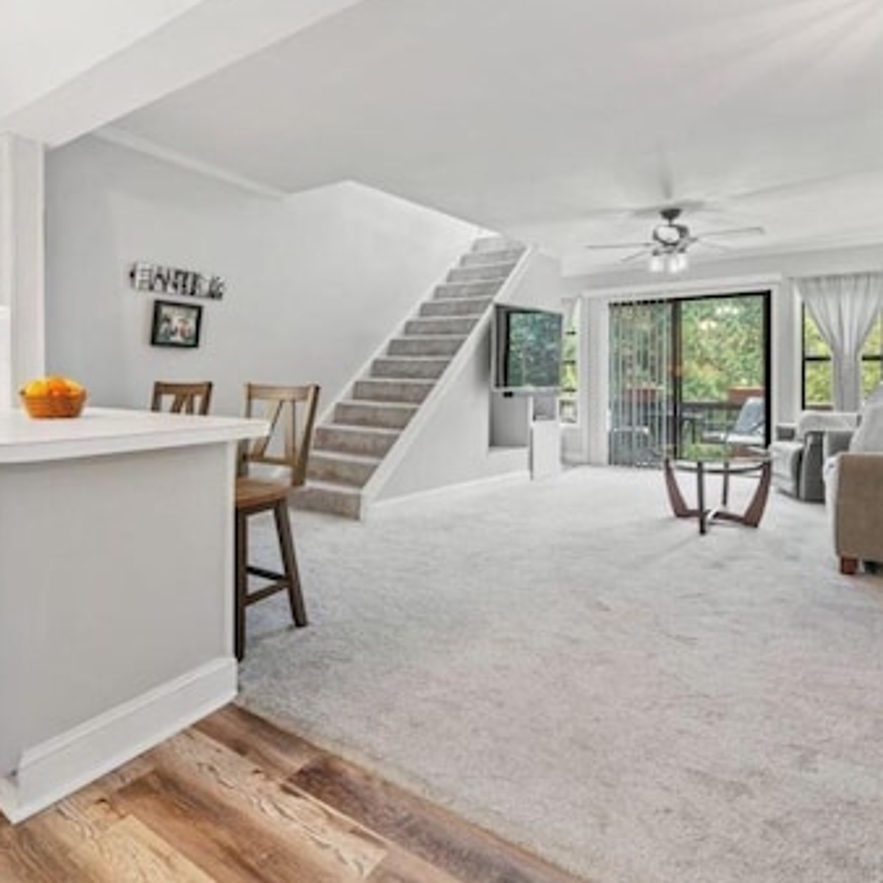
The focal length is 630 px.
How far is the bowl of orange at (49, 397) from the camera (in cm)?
201.0
